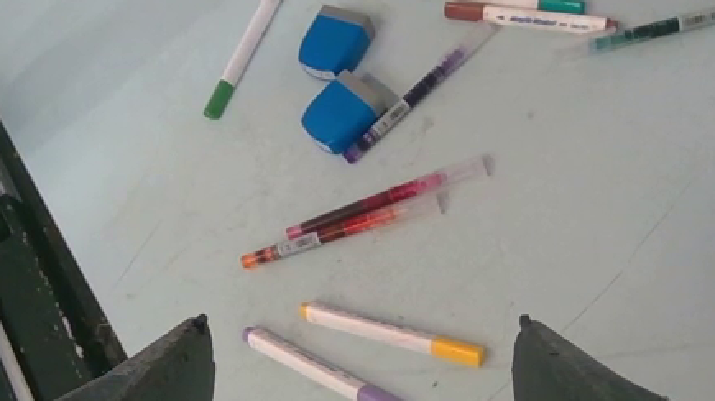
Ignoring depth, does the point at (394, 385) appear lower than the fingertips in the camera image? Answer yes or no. Yes.
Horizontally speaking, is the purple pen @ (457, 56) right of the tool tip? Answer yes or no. Yes
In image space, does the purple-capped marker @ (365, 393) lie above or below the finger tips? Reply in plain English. The purple-capped marker @ (365, 393) appears below the finger tips in the shot.
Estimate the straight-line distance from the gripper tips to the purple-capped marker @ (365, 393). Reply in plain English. My estimate: 28.7 cm.
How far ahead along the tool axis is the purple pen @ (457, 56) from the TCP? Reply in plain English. 34.5 cm ahead.
